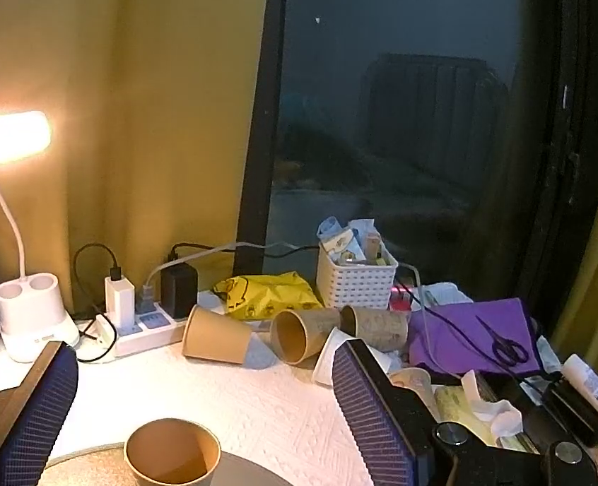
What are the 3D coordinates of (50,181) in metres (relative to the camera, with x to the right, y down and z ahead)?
(-0.290, -0.073, 0.452)

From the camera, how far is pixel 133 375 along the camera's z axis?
1.578ft

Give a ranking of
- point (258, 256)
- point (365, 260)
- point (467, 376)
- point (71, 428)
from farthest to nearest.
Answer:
point (258, 256) → point (365, 260) → point (467, 376) → point (71, 428)

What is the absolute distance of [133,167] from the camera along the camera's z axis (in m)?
0.51

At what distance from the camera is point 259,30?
0.47 meters

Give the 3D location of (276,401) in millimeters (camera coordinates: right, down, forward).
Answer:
(-20, 183, 483)

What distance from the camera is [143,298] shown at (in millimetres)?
563

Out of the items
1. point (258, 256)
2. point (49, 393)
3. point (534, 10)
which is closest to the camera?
point (49, 393)

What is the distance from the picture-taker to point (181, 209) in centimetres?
54.4

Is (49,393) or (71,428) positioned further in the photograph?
(71,428)

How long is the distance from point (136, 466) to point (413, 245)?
88.4 cm

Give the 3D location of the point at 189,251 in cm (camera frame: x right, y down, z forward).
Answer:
(-14.5, 1.1, 57.0)

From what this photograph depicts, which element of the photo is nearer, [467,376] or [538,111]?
[467,376]

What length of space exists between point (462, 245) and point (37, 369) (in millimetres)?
1202

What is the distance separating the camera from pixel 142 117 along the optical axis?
1.570 ft

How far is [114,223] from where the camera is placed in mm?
538

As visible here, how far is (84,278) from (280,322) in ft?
0.89

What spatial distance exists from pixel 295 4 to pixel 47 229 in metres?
0.57

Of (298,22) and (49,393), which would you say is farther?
(298,22)

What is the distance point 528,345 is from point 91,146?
654 millimetres

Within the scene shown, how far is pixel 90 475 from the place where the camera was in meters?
0.33

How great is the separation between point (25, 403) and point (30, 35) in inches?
17.68

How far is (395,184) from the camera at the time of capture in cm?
96.9
